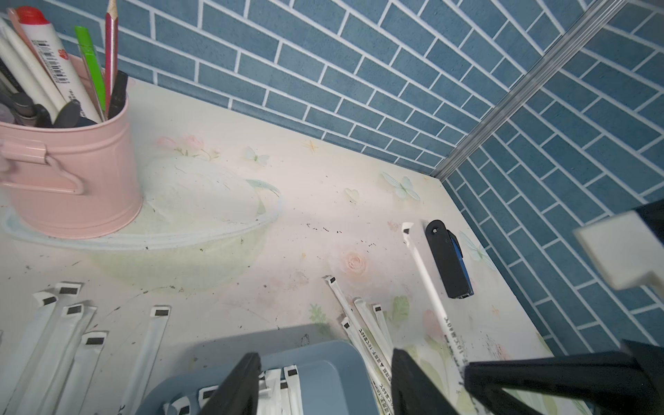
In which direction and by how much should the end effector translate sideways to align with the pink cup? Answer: Best guess: 18.6 cm left.
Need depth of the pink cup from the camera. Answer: Roughly 17.0 cm.
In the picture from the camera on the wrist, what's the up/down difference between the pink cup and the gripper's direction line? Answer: Jog 3.8 cm up.
